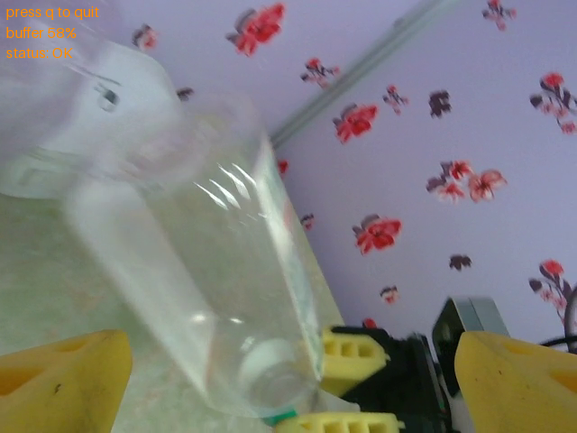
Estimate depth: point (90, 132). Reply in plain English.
It's roughly 40.3 centimeters from the lens.
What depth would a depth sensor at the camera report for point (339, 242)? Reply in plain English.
Close to 86.6 centimeters.
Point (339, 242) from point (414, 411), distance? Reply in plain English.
Approximately 66.3 centimeters.
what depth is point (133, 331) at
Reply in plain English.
41.7 centimeters or so.
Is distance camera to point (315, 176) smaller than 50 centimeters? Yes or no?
no
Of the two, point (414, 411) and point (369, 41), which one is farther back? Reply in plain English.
Point (369, 41) is further.
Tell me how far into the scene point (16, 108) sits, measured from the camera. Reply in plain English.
The depth is 34.6 centimeters.
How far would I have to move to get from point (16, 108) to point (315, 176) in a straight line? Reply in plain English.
~66.0 centimeters
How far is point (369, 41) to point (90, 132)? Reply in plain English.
approx 63.7 centimeters
